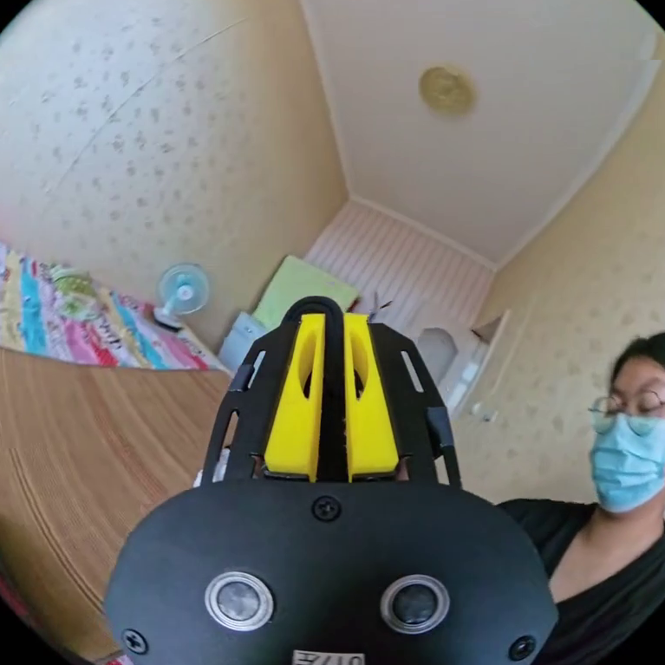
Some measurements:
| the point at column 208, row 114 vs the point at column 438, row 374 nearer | point at column 208, row 114 |
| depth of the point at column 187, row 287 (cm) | 152.6 |
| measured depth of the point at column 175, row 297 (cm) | 151.9 |
